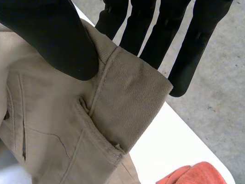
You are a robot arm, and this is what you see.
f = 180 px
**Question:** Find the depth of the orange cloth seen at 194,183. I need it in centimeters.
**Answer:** 34.9 cm

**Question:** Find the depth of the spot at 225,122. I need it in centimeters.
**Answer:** 63.2 cm

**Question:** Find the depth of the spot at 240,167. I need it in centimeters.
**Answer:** 63.7 cm

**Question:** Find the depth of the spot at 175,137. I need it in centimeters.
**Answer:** 57.4 cm

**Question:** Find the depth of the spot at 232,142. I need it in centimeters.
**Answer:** 63.4 cm

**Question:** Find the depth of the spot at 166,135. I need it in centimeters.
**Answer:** 54.6 cm

